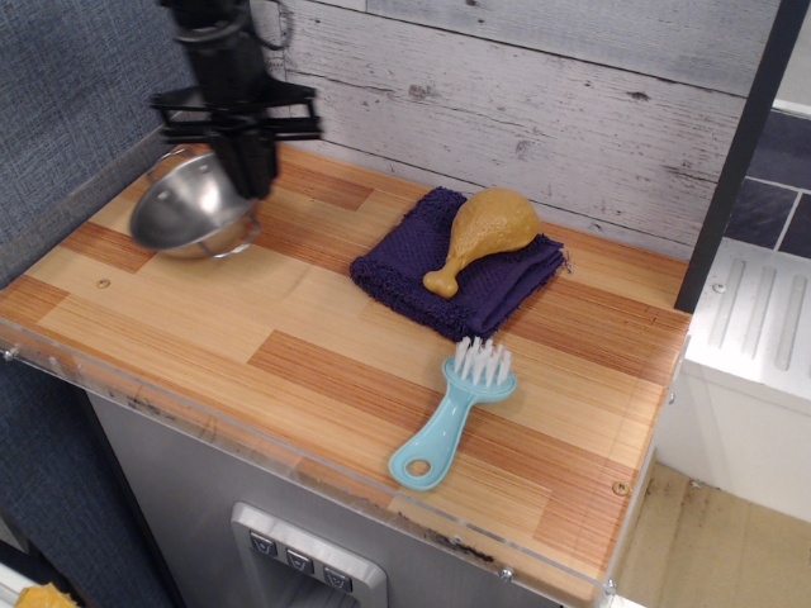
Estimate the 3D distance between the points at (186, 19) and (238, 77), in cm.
4.0
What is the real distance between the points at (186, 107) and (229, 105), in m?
0.028
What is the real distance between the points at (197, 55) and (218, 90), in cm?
2.3
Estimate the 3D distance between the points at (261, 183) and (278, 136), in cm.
3.3
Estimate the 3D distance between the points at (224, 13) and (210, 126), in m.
0.074
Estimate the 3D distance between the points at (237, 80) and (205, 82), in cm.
1.9
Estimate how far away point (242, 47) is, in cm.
43.2
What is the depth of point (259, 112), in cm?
45.7
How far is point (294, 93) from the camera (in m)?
0.446
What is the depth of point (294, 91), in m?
0.447
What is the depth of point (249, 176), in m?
0.496
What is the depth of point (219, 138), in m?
0.457
